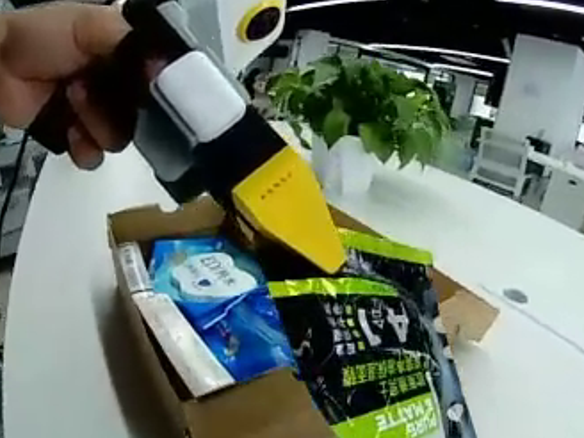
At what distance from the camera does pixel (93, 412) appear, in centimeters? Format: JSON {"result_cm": 23.8}
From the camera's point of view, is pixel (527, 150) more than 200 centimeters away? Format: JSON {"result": true}
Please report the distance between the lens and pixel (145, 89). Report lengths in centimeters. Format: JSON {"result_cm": 13.6}
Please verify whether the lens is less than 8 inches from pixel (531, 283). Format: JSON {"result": false}
